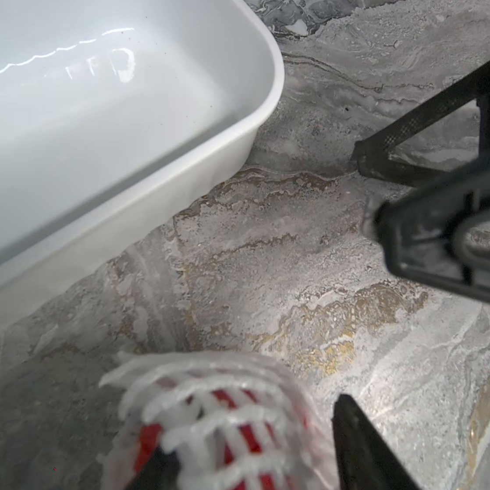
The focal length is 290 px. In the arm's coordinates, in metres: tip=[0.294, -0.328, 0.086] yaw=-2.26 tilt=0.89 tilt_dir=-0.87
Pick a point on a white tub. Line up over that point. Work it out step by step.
White tub: at (54, 120)
Spot straight below the gripper: (245, 401)
Gap right in the image: about -0.126 m
Gap up in the image: about 0.149 m
Image right, in the arm's axes = (cos(yaw), sin(yaw)) = (cos(-2.26), sin(-2.26)) = (-0.636, -0.772)
Image up, in the arm's axes = (-sin(yaw), cos(yaw)) = (0.772, -0.636)
Move = gap right * image right + gap up * image up = -0.126 * (-0.636, -0.772) + 0.149 * (0.772, -0.636) = (0.195, 0.003) m
New position = tip + move = (0.294, -0.328) + (0.195, 0.003) = (0.489, -0.325) m
Length of the move = sqrt(0.195^2 + 0.003^2) = 0.195 m
Already lined up (within 0.02 m)? 0.195 >= 0.02, so no
